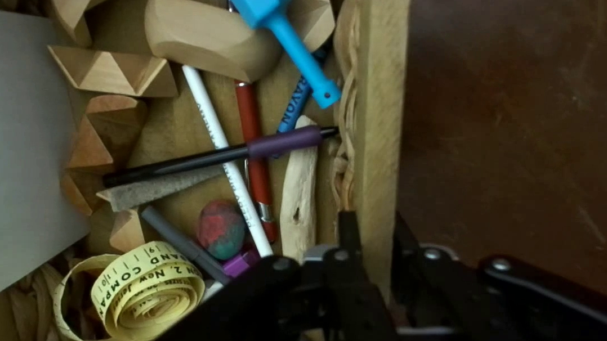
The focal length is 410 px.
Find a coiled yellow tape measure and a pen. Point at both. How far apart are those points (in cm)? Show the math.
Coiled yellow tape measure: at (147, 289), depth: about 20.7 cm
Pen: at (275, 144), depth: about 21.0 cm
Gap across the image: about 9.7 cm
Depth gap = 21.0 - 20.7 = 0.3 cm
Straight-line distance = sqrt(gap across the image^2 + depth gap^2) = sqrt(9.7^2 + 0.3^2) = 9.7 cm
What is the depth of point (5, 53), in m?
0.187
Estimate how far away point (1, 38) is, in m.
0.185
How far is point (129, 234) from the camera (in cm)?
22.7
